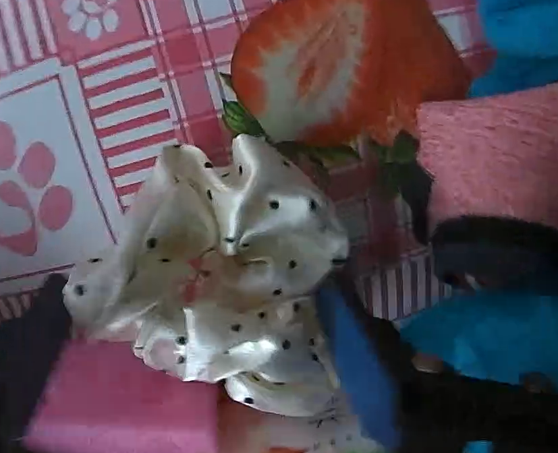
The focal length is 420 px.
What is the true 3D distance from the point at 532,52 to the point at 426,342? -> 8.7 centimeters.
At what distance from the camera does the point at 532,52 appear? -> 9.8 centimeters.
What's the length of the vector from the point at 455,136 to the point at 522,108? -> 2.1 centimeters.
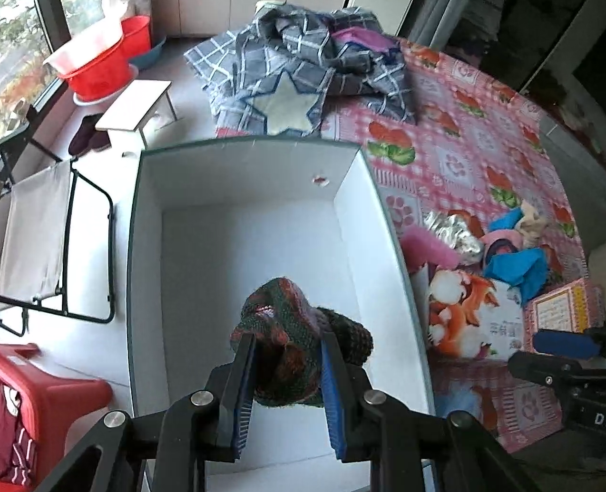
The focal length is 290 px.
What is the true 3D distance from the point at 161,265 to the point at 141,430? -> 22.9 centimeters.
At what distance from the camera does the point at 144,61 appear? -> 111.3 centimeters.
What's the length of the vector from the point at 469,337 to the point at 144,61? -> 166.3 centimeters.
